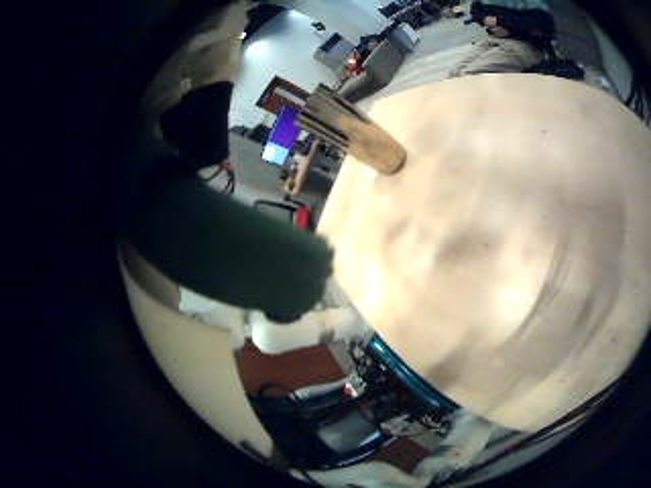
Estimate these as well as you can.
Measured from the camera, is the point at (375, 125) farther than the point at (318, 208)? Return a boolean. False
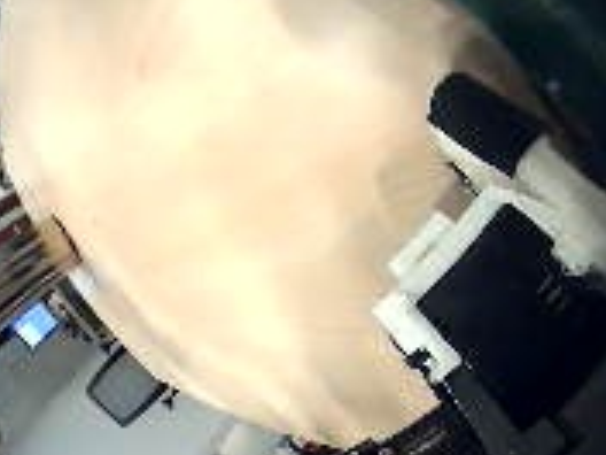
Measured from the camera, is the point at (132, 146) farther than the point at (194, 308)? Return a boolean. False
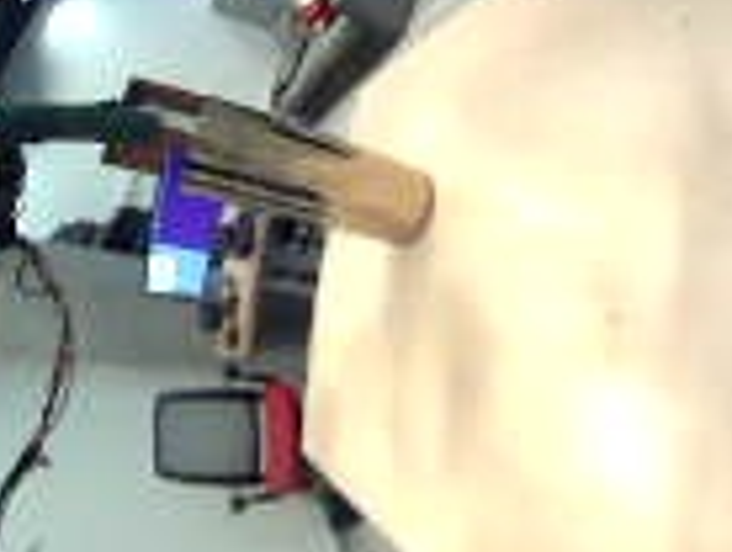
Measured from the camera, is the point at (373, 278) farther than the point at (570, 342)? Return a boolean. True
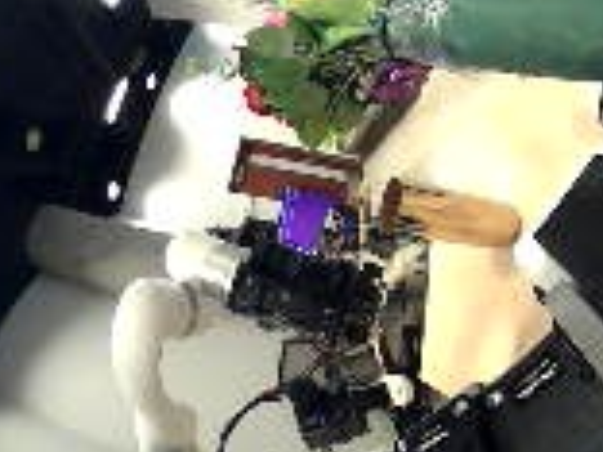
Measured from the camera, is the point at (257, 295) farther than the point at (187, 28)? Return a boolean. False
